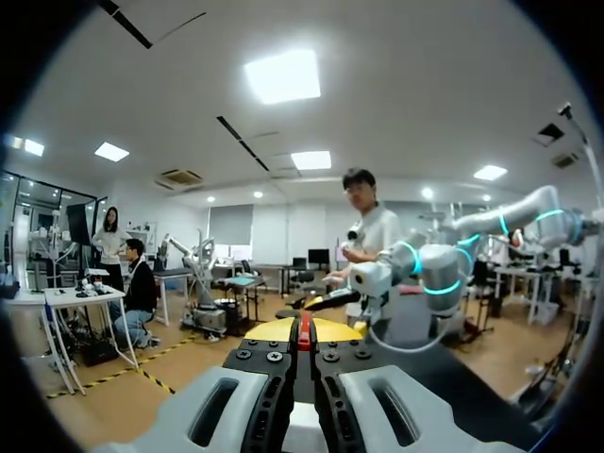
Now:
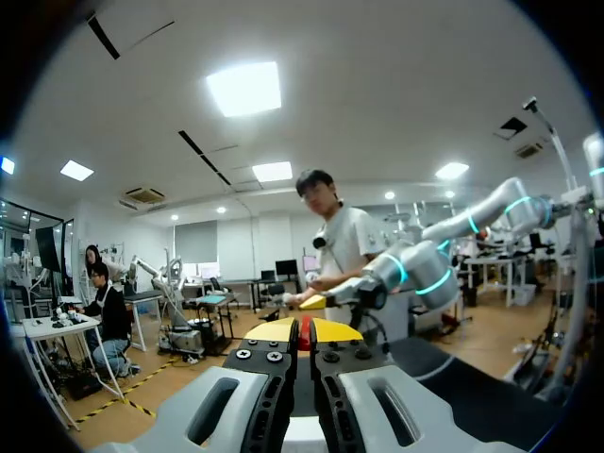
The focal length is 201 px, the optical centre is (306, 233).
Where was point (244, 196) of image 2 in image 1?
[282, 183]
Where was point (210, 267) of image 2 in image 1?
[243, 250]
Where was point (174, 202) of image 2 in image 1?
[210, 184]
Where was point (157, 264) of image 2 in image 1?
[189, 243]
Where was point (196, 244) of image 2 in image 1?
[231, 227]
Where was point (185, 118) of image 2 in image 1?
[222, 105]
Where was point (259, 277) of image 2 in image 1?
[290, 264]
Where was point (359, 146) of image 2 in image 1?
[398, 140]
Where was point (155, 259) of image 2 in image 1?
[188, 238]
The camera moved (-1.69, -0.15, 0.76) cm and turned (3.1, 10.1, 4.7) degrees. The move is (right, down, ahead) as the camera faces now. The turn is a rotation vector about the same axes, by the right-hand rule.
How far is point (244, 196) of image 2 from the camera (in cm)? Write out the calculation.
In image 1: (282, 183)
Lens distortion: small
Without the rotation = (282, 183) rotated by (-3.1, -10.1, -4.7) degrees = (242, 196)
Parallax in x = 242 - 244 = -2 px, too small to triangulate
Estimated depth ≈ 383.9 cm
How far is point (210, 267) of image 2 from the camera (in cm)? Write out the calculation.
In image 1: (243, 250)
Lens distortion: too large to triangulate
Estimated depth ≈ 480.8 cm
